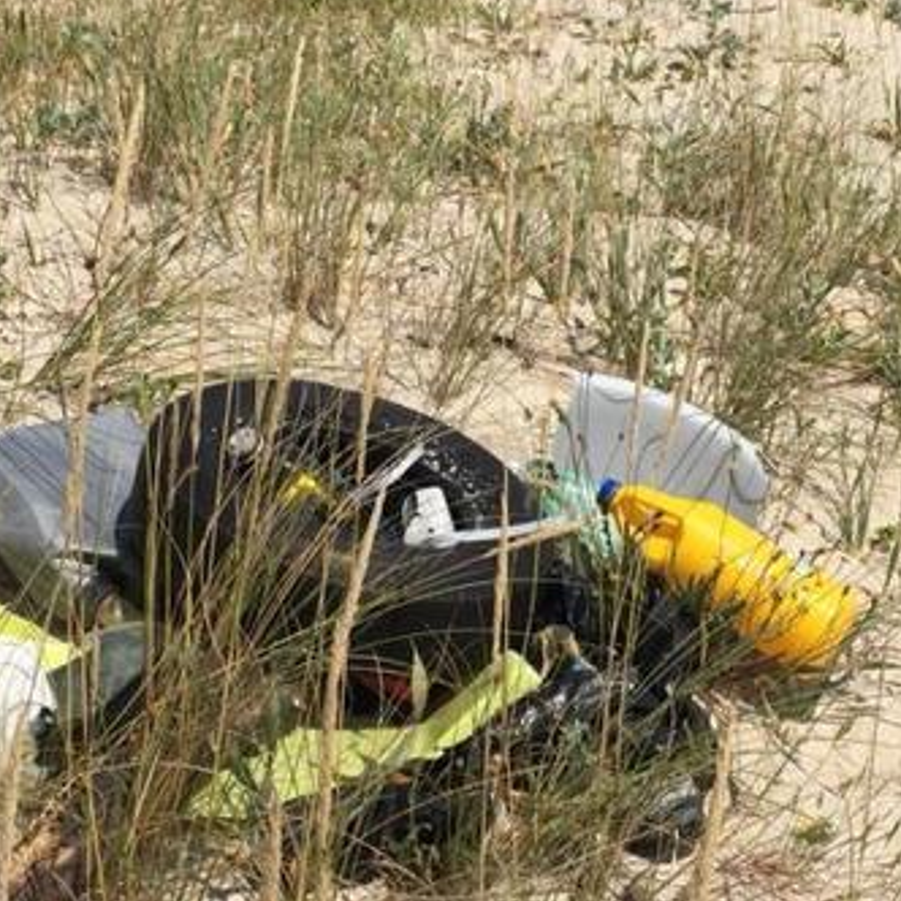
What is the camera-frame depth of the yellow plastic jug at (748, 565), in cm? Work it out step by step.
Opposite edges: (599, 489), (847, 642)
Actual size across the view: about 43.6 cm
Size in pixels = sqrt((847 - 599)^2 + (642 - 489)^2) = 291 px
Focal length: about 1600 px
Depth = focal length * actual size / size in pixels = 1600 * 43.6 / 291 = 239.7 cm
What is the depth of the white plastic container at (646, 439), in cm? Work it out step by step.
Opposite edges: (553, 430), (770, 486)
Actual size across the view: about 38.4 cm
Size in pixels = sqrt((770 - 553)^2 + (486 - 430)^2) = 224 px
Depth = focal length * actual size / size in pixels = 1600 * 38.4 / 224 = 274.3 cm
